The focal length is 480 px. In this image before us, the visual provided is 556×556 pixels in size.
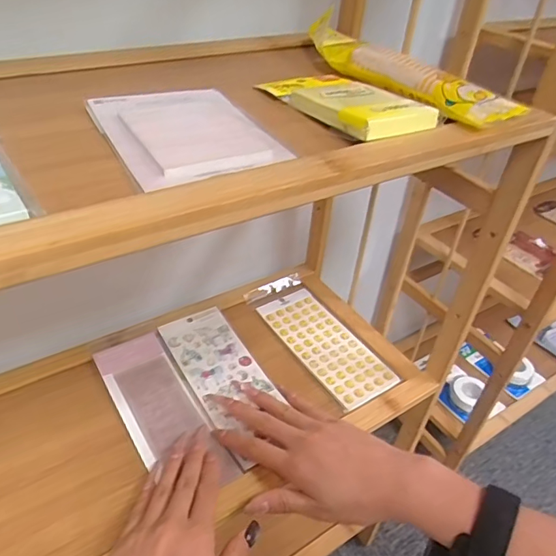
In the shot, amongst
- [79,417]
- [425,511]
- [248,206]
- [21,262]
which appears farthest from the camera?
[79,417]

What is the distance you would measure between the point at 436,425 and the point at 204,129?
675mm

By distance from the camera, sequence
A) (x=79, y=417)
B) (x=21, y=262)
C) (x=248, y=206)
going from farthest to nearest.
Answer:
(x=79, y=417), (x=248, y=206), (x=21, y=262)

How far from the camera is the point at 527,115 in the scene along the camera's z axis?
0.293 m

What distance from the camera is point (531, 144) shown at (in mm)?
329

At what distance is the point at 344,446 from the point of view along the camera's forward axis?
37.7cm

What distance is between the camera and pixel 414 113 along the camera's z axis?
27.1 centimetres

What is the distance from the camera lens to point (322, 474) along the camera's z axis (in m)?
0.364

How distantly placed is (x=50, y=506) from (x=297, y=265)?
36.6 centimetres

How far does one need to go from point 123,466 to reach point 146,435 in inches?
1.25

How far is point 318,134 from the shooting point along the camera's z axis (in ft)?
0.890

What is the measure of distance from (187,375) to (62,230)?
1.053 feet

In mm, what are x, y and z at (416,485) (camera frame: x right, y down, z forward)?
(100, 151, 346)

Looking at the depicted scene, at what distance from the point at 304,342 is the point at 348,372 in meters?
0.060

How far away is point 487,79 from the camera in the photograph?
54.2 centimetres

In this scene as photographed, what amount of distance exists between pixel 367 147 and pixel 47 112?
0.581ft

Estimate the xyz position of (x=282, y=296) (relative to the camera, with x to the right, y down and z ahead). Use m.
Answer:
(0.005, 0.023, 0.582)

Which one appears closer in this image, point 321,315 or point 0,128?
point 0,128

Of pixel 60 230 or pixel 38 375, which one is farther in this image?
pixel 38 375

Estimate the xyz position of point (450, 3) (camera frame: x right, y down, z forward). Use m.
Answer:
(0.190, -0.301, 0.537)

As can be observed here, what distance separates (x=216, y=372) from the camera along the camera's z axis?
0.481 meters

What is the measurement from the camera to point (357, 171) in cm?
23.5

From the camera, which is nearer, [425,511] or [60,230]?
[60,230]
